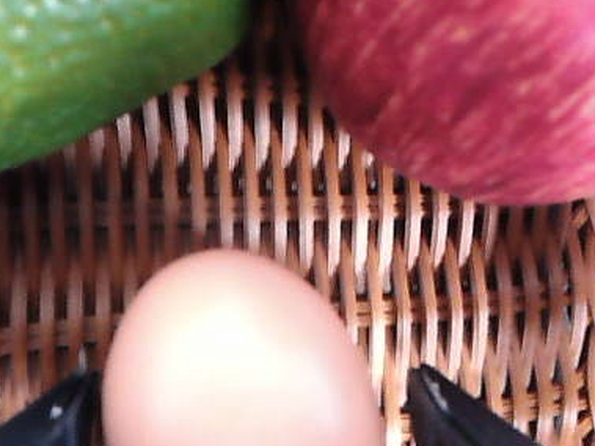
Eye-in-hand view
Depth estimate for the brownish egg at pixel (240, 431), please. No need to be exact.
=> approx. 10 centimetres
Between the point at (269, 153) and the red-yellow apple at pixel (523, 16), which is further from where the shot was taken?
=> the point at (269, 153)
What distance is the point at (303, 165) from the camera at? No need to be exact.
=> approx. 14 centimetres
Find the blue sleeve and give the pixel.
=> can't see any blue sleeve
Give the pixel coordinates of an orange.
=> orange not visible
